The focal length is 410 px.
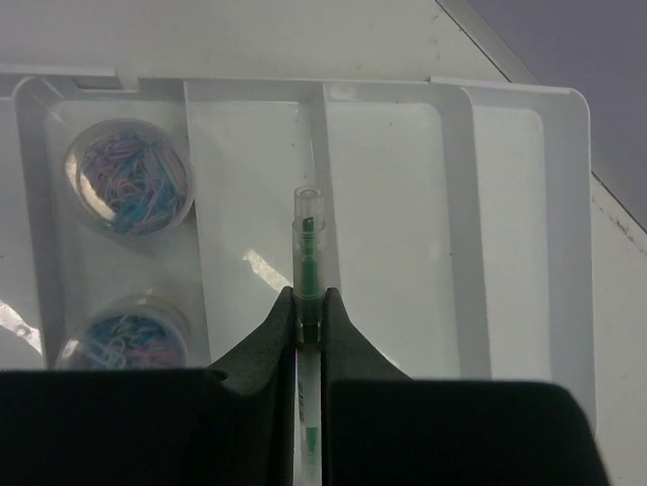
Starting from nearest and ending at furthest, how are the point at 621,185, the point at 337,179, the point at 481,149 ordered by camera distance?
the point at 337,179
the point at 481,149
the point at 621,185

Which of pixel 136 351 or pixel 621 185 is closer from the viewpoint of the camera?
pixel 136 351

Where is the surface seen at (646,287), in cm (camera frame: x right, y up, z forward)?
(30.1, -4.2, 37.2)

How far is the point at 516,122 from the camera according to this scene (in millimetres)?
324

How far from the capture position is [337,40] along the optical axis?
0.29 metres

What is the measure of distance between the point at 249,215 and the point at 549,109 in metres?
0.24

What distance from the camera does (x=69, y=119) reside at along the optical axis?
0.24m

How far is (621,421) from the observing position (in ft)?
1.19

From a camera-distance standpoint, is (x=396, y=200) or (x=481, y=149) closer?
(x=396, y=200)

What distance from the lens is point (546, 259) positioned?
1.090ft

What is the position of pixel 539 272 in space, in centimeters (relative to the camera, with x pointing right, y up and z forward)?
(17.7, -2.4, 33.1)

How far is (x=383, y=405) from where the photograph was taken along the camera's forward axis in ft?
0.11

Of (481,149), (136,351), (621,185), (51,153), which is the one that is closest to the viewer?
(136,351)

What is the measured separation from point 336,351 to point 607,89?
0.34 meters

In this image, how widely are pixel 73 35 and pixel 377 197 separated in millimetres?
209

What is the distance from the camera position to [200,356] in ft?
0.84

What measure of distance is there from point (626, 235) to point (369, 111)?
10.62 inches

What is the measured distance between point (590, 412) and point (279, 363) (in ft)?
1.05

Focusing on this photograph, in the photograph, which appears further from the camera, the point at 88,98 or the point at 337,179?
the point at 337,179

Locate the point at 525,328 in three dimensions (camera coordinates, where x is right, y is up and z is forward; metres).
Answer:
(0.163, -0.069, 0.326)

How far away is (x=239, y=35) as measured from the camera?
0.879 feet

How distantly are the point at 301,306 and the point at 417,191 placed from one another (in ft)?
0.63

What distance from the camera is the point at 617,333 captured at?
14.23 inches
